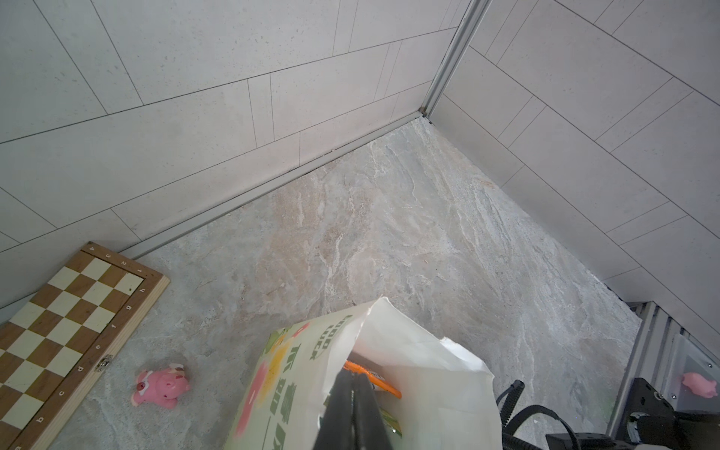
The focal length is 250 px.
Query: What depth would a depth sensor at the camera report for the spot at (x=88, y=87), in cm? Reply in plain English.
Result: I'd estimate 26 centimeters.
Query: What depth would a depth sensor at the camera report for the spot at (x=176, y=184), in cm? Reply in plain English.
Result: I'd estimate 41 centimeters.
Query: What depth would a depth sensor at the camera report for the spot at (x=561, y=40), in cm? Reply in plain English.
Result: I'd estimate 52 centimeters.
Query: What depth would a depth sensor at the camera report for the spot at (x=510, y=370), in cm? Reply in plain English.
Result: I'd estimate 45 centimeters.
